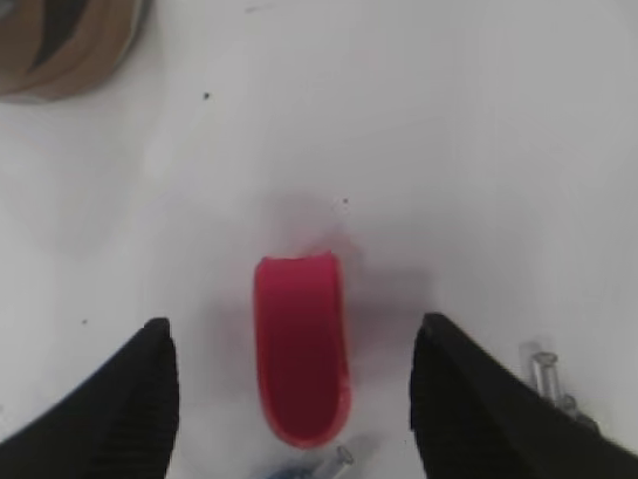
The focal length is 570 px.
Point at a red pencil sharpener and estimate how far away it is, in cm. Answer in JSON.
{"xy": [302, 362], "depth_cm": 12.0}
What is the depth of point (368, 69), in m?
0.147
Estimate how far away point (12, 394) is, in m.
0.159
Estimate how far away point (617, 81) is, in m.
0.144
